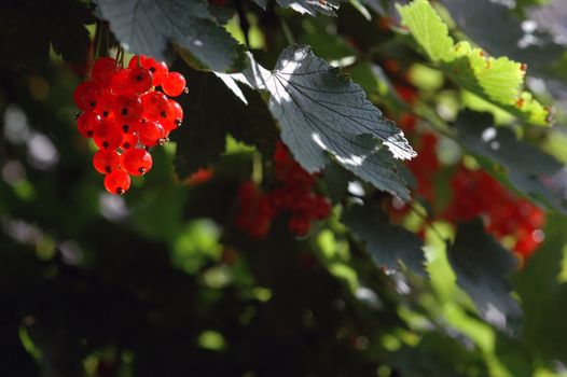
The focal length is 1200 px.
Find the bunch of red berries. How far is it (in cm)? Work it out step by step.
Position in the image: (127, 115)
Opposite edges: (109, 192), (142, 55)
Apparent size = sqrt((142 - 109)^2 + (192 - 55)^2) = 141 px
Physical size: about 5.2 cm
Distance from the camera = focal length * physical size / apparent size = 1200 * 5.2 / 141 = 44.3 cm
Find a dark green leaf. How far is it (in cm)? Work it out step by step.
Position in the image: (331, 120)
Opposite edges: (251, 59), (406, 189)
Apparent size = sqrt((406 - 251)^2 + (189 - 59)^2) = 202 px
Physical size: about 7.3 cm
Distance from the camera = focal length * physical size / apparent size = 1200 * 7.3 / 202 = 43.4 cm
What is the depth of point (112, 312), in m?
0.609
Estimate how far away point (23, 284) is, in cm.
59.6
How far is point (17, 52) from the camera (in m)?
0.470
